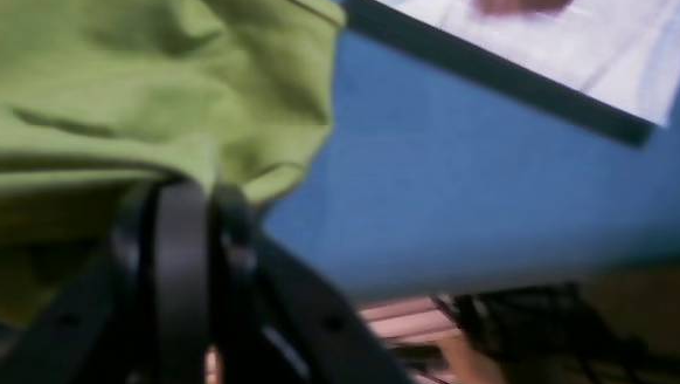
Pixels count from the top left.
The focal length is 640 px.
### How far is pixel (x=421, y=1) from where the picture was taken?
That's 0.256 metres.

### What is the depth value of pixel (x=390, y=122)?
It's about 0.250 metres away.

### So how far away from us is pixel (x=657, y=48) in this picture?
It's 0.265 metres away.

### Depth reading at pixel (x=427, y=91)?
0.254 metres.

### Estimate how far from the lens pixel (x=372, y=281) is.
Pixel (x=372, y=281) sits about 0.241 metres away.

